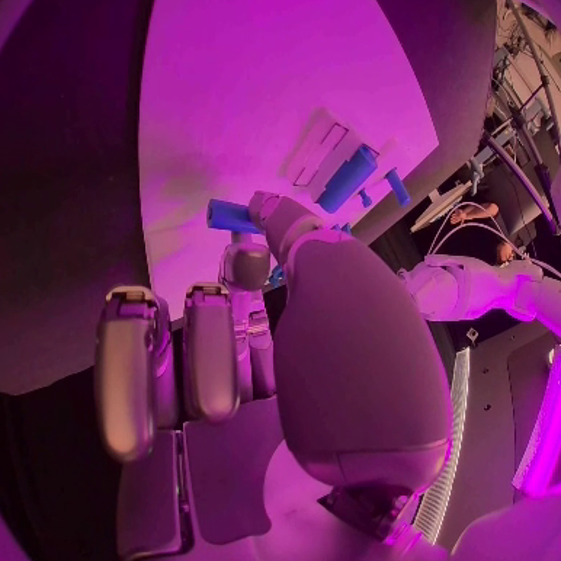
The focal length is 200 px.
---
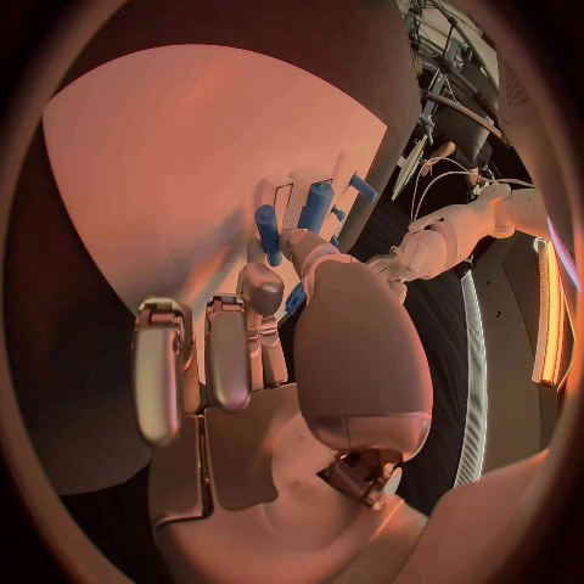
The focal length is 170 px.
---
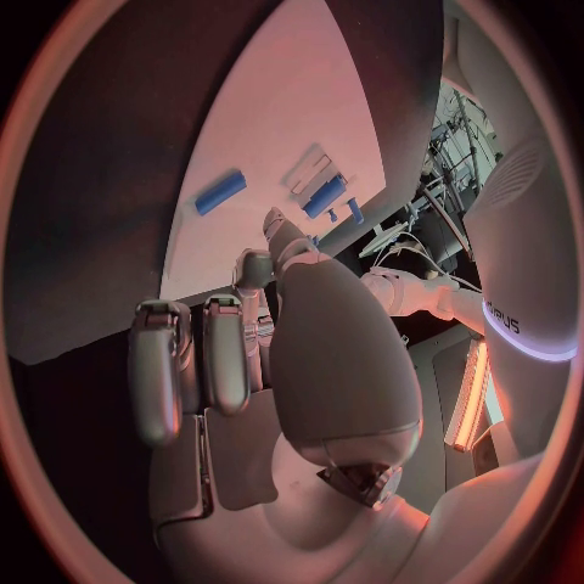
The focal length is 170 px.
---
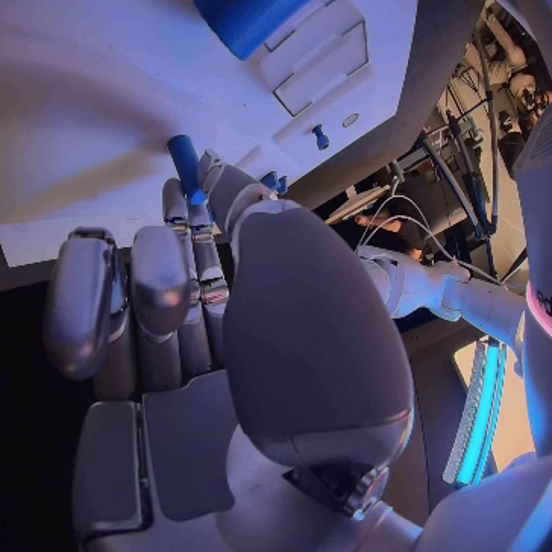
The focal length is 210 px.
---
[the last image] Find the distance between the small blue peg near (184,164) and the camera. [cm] Its depth is about 11.2 cm.
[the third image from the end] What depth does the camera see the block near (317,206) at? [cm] Approximately 13.4 cm.
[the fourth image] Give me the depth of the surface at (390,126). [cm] Maybe 31.2 cm.
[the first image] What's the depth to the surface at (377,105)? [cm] About 12.6 cm.
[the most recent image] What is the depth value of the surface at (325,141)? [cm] Roughly 18.9 cm from the viewpoint.
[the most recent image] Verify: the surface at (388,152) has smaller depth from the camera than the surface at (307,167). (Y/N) N
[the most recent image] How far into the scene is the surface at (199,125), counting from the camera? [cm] Looks like 12.3 cm.
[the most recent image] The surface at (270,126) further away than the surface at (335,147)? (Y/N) N
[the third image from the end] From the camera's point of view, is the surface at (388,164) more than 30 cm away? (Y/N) Y
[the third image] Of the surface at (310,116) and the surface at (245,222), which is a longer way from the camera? The surface at (245,222) is further away.
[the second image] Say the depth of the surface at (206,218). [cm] Looks like 9.0 cm.
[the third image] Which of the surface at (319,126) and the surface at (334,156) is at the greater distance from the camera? The surface at (334,156) is the farther one.
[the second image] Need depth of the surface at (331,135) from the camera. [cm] About 12.8 cm from the camera.
